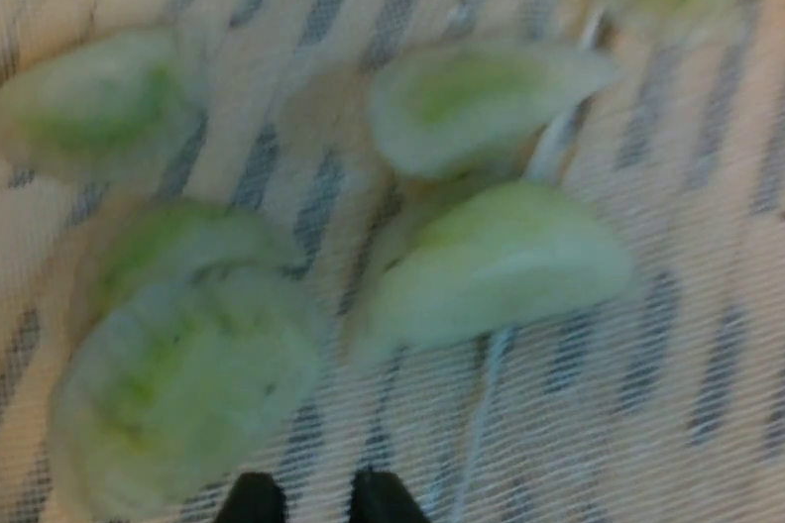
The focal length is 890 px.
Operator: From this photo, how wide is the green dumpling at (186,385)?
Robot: 0.04 m wide.
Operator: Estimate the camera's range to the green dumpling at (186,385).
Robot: That's 0.15 m.
